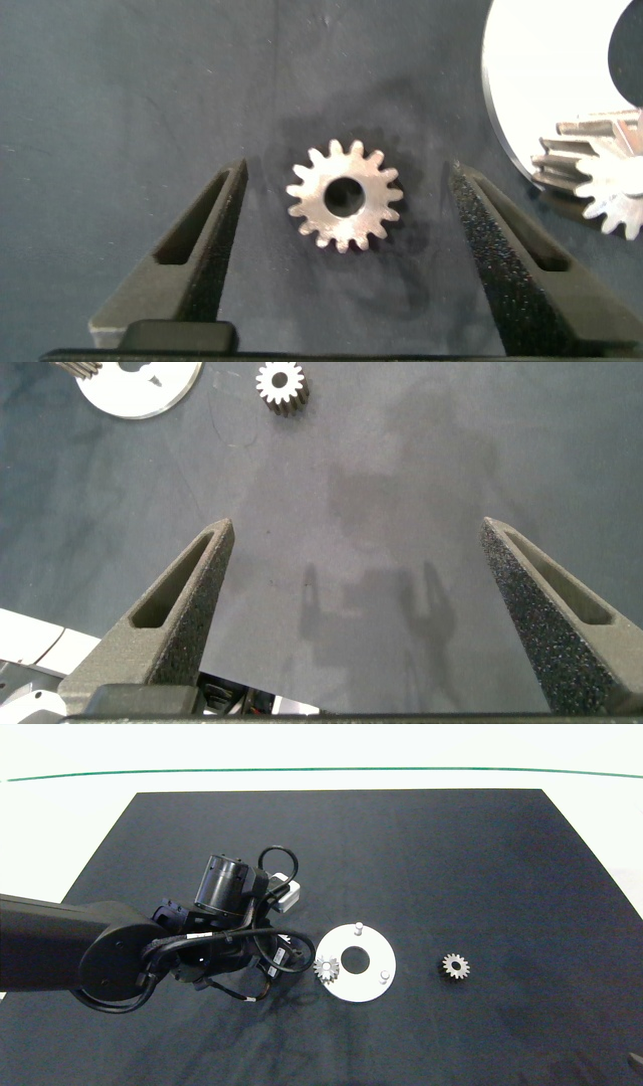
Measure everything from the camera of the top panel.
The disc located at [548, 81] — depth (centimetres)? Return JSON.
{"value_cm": 12.5}

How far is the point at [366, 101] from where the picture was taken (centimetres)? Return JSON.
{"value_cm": 13.6}

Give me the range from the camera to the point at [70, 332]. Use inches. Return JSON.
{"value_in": 6.4}

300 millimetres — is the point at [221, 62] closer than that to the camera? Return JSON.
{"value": true}

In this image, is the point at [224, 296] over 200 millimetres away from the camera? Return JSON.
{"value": false}

